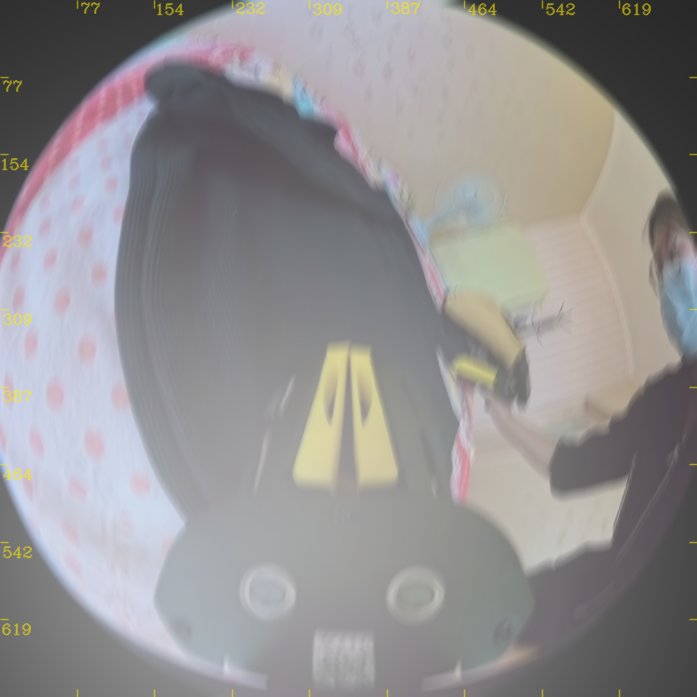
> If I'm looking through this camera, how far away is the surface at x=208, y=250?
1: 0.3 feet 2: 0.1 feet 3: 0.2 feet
1
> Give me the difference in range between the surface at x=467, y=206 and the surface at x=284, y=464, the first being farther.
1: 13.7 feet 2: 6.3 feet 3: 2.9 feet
3
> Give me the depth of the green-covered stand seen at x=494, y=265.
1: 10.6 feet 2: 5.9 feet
2
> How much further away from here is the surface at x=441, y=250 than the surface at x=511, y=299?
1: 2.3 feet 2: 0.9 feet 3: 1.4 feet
2
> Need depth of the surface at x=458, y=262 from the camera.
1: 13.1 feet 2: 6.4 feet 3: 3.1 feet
2
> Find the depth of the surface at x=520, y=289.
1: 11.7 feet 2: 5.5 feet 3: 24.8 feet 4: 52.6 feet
2
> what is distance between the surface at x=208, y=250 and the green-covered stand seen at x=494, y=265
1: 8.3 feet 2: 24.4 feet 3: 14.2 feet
1
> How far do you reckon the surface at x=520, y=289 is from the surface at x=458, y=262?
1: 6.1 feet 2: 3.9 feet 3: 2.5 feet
3
